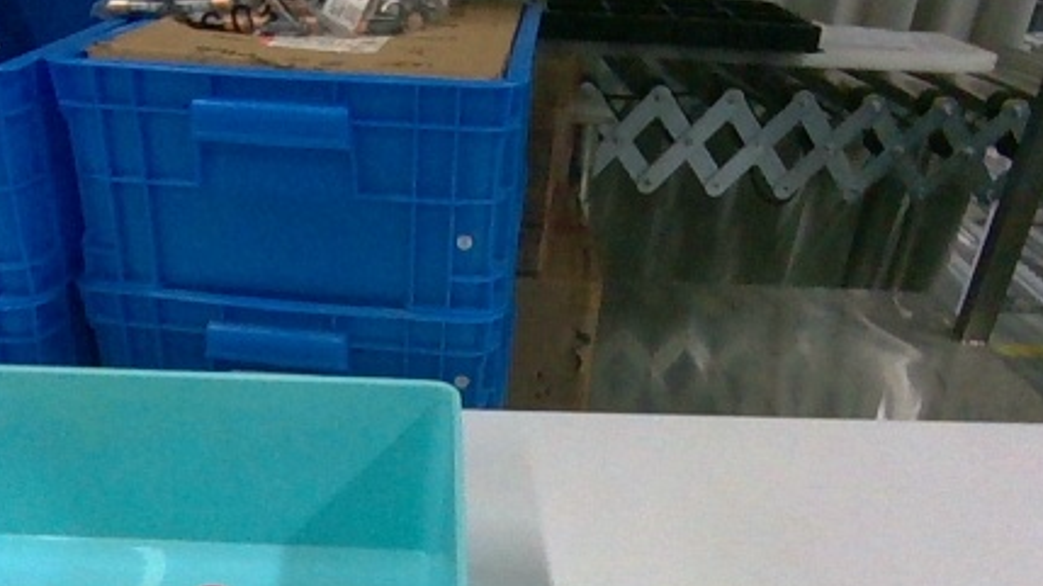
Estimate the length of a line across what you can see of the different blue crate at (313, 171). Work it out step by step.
Actual size ≈ 30.5 cm
Endpoints: (81, 187), (523, 158)
Size in pixels = √((523 − 81)² + (187 − 158)²) = 443 px
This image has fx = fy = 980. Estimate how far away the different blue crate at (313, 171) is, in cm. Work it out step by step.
Depth = focal length × actual size / size in pixels = 980 × 30.5 / 443 = 67.5 cm
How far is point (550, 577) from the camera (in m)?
0.508
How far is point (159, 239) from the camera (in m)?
0.687
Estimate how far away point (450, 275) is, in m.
0.674
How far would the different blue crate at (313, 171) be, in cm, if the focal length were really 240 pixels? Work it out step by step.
Depth = focal length × actual size / size in pixels = 240 × 30.5 / 443 = 16.5 cm
